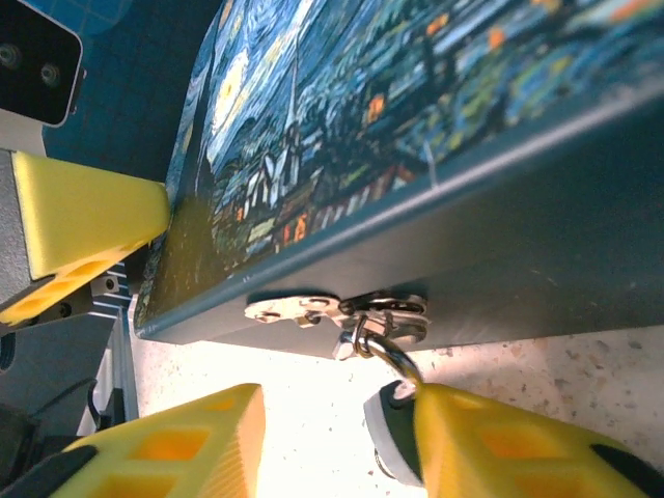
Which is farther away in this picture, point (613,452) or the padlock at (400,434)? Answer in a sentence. In terms of distance to the camera, between point (613,452) and the padlock at (400,434) the larger belongs to the padlock at (400,434).
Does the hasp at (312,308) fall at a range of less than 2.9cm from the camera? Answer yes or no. no
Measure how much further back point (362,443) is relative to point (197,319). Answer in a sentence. The additional distance from the camera to point (362,443), beyond point (197,319), is 4.9cm.
